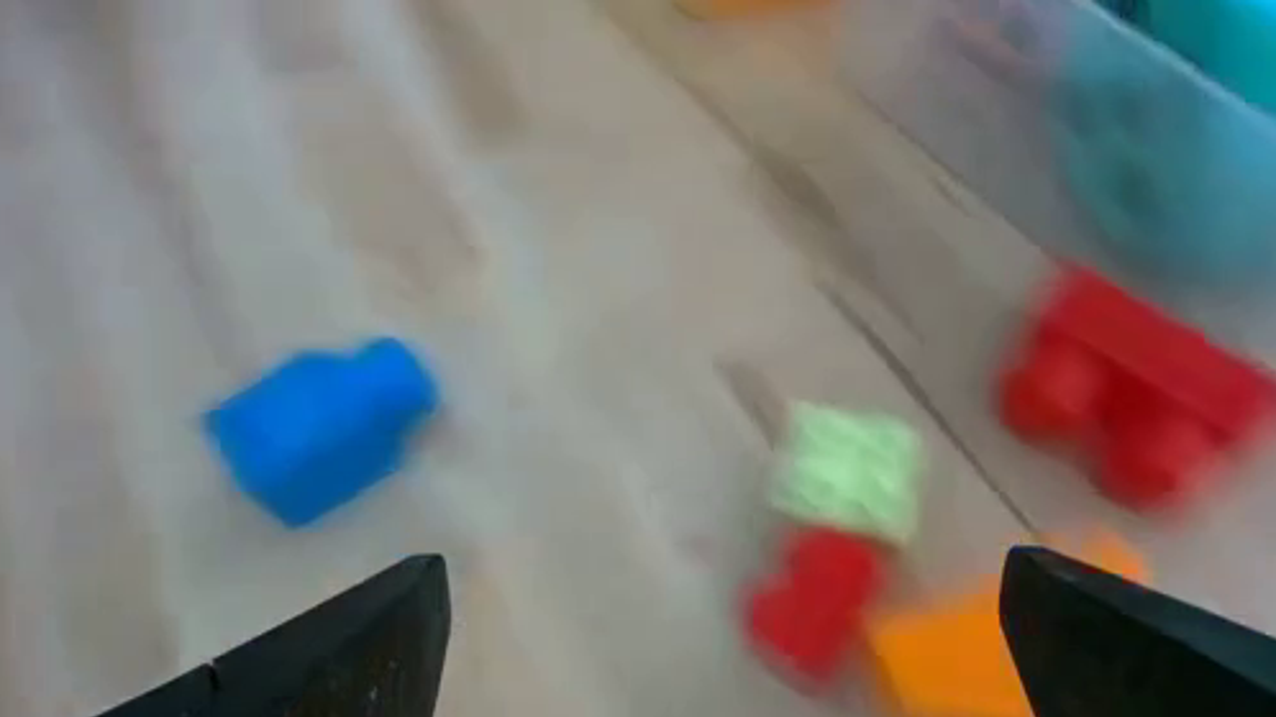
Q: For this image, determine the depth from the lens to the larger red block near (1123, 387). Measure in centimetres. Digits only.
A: 21.1
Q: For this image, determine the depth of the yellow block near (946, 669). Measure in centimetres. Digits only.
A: 17.9
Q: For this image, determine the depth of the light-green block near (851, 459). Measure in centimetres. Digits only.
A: 21.6
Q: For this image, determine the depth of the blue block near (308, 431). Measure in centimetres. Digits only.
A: 22.8
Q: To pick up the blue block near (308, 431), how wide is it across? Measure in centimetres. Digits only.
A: 5.8
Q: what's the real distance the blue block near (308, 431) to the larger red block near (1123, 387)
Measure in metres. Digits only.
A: 0.215
